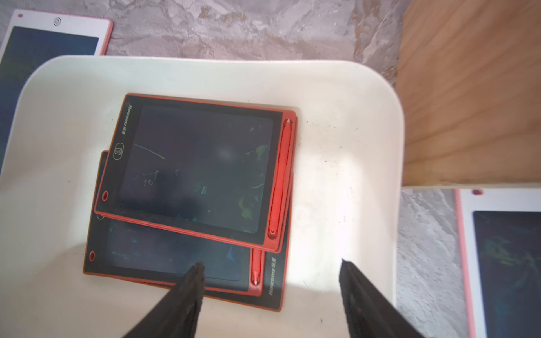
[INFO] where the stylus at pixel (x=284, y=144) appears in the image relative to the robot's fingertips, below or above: above
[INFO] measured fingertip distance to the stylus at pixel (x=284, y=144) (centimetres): 14.1
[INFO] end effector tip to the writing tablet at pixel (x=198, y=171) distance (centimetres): 16.4
